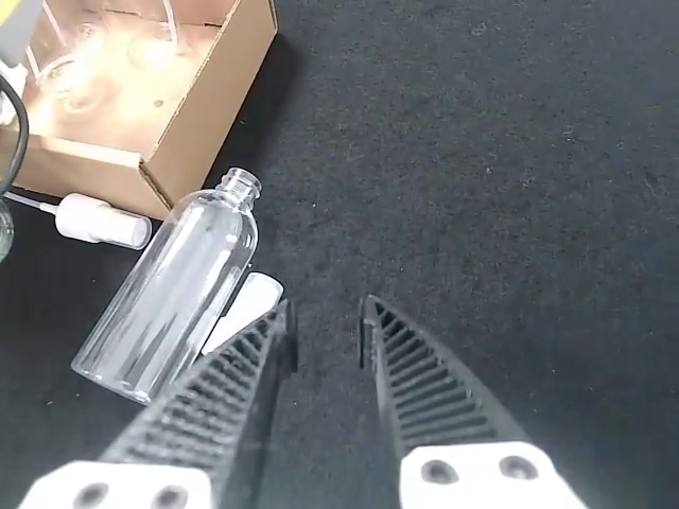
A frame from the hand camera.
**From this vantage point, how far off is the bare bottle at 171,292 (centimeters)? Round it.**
About 19 centimeters.

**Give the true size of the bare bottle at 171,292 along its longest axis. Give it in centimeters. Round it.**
close to 10 centimeters

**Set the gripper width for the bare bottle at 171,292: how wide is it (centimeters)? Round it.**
Around 4 centimeters across.

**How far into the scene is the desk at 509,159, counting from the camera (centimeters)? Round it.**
Roughly 23 centimeters from the viewpoint.

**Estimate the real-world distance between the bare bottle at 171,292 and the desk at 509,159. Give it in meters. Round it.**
0.17 meters

